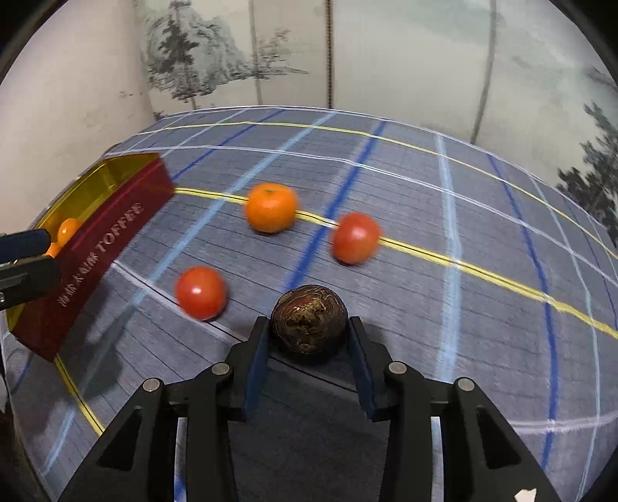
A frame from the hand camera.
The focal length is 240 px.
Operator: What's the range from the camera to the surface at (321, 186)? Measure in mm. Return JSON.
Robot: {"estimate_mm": 214}
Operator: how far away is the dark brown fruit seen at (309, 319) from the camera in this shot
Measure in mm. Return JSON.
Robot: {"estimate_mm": 101}
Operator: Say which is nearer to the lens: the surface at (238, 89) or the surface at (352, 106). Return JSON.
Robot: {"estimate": "surface at (352, 106)"}
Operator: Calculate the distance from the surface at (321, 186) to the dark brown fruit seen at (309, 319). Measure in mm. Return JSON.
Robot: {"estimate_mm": 149}
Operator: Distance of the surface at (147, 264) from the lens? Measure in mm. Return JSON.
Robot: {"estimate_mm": 160}
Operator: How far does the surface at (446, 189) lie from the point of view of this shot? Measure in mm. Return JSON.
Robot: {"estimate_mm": 215}
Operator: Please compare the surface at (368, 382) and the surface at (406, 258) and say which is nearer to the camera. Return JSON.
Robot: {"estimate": "surface at (368, 382)"}
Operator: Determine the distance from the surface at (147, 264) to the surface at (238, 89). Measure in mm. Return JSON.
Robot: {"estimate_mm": 1186}
